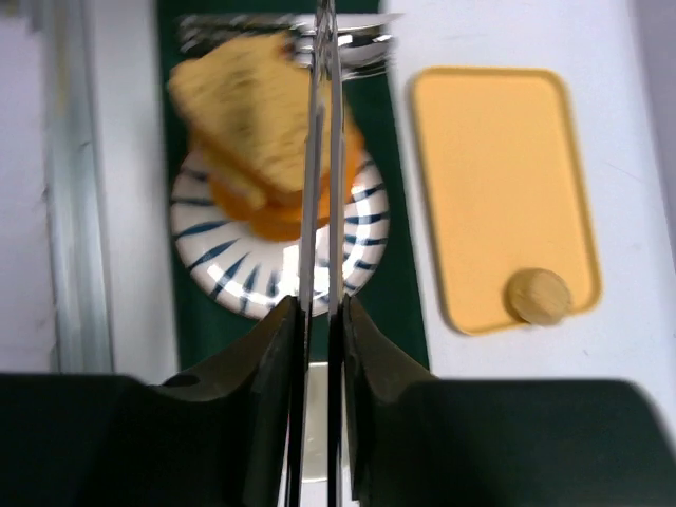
**Quick check: how far is the spot at (446, 121) from the spot at (133, 260) (centimeters)? Leave out the unit.**
36.8

**Quick check: how far is the spot at (654, 213) from the spot at (454, 298) (centimeters)? Leave out the unit.**
33.4

**Quick check: how far is the spot at (533, 207) from the spot at (614, 340) (centimeters)? Leave out the unit.**
19.8

